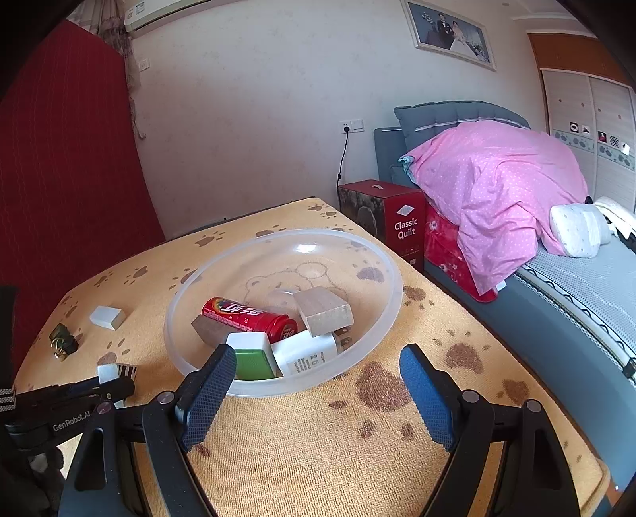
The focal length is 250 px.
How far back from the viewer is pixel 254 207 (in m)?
1.526

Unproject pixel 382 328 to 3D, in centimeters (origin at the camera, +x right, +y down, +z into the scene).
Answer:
(4.3, 3.3, 16.0)

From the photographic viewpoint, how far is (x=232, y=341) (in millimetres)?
158

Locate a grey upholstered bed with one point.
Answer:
(576,302)

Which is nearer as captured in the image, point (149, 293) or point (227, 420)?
point (227, 420)

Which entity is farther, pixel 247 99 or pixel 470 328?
pixel 247 99

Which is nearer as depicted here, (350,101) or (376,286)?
(376,286)

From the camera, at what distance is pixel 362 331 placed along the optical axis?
7.84 inches

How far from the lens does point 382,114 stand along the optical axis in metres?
1.404

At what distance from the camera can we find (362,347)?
5.86 inches

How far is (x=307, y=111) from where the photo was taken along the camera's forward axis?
4.280ft

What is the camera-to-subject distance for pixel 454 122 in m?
1.281

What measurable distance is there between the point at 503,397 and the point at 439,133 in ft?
5.674

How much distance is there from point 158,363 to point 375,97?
6.091 ft

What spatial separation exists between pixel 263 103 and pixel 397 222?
1.104m

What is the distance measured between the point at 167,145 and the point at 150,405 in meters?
1.686

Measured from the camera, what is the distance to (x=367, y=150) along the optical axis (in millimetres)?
1516

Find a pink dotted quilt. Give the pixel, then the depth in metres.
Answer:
(493,186), 0.764 metres

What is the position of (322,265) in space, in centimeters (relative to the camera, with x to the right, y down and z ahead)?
(0.4, -1.8, 29.9)

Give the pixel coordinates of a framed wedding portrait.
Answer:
[449,34]
